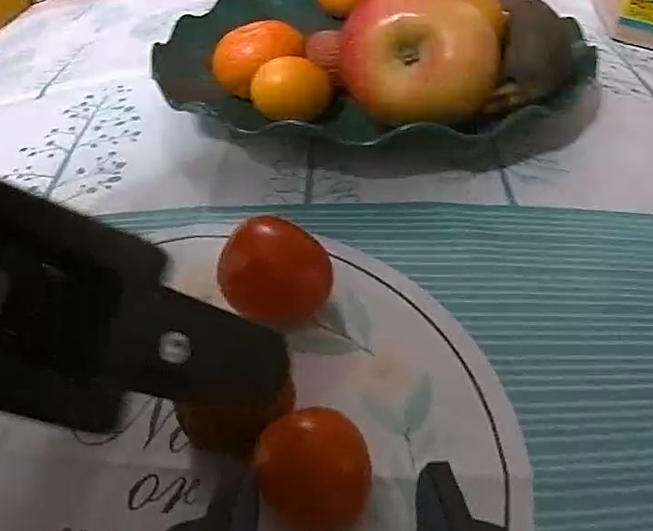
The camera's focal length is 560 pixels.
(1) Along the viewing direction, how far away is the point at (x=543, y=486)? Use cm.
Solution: 13.0 centimeters
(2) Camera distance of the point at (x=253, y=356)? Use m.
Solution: 0.112 meters
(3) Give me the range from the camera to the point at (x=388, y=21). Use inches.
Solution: 8.2 inches
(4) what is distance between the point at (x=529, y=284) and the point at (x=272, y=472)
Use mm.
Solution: 111 millimeters
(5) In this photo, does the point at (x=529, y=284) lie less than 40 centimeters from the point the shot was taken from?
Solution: Yes
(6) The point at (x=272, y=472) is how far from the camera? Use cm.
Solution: 11.8 centimeters
